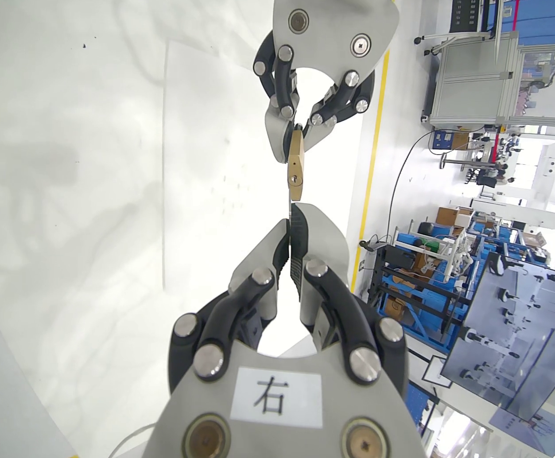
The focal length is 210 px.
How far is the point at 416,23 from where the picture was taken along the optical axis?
1936 millimetres

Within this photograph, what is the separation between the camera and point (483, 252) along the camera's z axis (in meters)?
3.459

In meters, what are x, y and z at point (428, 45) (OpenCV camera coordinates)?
(1.823, -2.202, 2.236)

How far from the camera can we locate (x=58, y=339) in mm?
220

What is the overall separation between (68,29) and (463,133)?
13.581ft

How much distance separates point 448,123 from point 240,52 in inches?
131.38

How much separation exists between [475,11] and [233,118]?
3.176 meters

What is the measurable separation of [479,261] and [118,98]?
4408 millimetres

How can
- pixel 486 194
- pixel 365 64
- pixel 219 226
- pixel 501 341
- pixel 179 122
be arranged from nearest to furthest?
pixel 365 64 < pixel 179 122 < pixel 219 226 < pixel 501 341 < pixel 486 194

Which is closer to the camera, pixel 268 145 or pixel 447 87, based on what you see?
pixel 268 145

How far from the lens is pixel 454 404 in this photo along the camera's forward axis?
7.846 feet

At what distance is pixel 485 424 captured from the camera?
7.054 ft

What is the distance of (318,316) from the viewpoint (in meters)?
0.087

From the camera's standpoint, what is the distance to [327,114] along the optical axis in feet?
0.461

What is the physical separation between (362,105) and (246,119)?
0.187 metres

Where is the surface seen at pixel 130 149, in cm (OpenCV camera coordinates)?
(-15.5, -8.4, 21.4)

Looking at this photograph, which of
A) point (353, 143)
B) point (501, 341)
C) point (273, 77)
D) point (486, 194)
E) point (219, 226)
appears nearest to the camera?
point (273, 77)

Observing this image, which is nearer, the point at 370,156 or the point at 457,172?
the point at 370,156

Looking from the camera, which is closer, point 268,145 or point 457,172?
point 268,145

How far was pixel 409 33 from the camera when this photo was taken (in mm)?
1887

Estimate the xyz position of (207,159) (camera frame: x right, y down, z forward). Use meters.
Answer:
(-0.088, -0.089, 0.265)

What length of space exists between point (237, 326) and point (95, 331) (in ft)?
0.924

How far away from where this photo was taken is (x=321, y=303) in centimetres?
8.4
